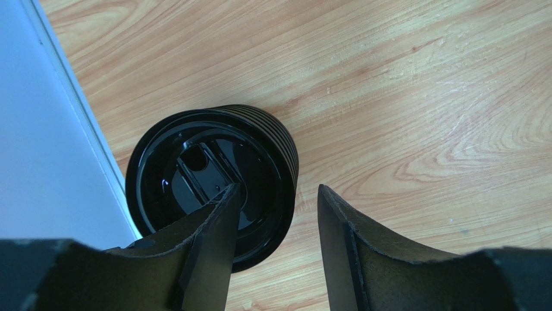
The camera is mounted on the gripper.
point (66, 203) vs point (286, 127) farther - Point (66, 203)
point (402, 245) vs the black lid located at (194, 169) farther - The black lid located at (194, 169)
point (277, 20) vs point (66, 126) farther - Point (66, 126)
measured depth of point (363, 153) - 0.216 metres
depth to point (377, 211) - 0.223 metres
